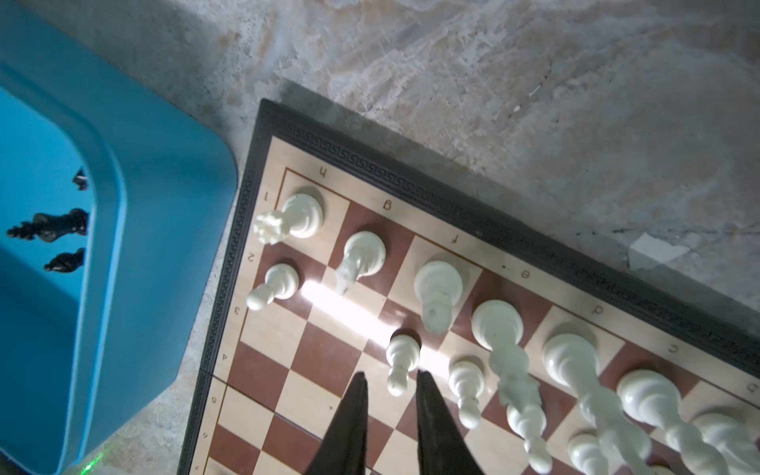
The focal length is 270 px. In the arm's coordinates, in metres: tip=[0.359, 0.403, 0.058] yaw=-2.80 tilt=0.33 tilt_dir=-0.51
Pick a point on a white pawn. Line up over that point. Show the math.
White pawn: at (401, 357)
Going straight down, the gripper lands at: (400, 339)
Gap right in the picture ~ 0.001 m
Gap up in the picture ~ -0.007 m
Picture right, in the arm's axes = (cos(yaw), sin(yaw)) = (cos(-2.80), sin(-2.80)) = (-0.942, -0.335)
Picture up, in the arm's axes = (-sin(yaw), cos(yaw)) = (0.335, -0.942)
Move = gap right * picture right + gap up * picture up = 0.001 * (-0.942, -0.335) + (-0.007) * (0.335, -0.942) = (-0.003, 0.006) m
Target = tip + move = (0.359, 0.403) + (-0.003, 0.006) = (0.356, 0.409) m
Distance to move = sqrt((-0.003)**2 + 0.006**2) = 0.007 m
Lined up before moving (within 0.02 m)? 0.007 < 0.02, so yes
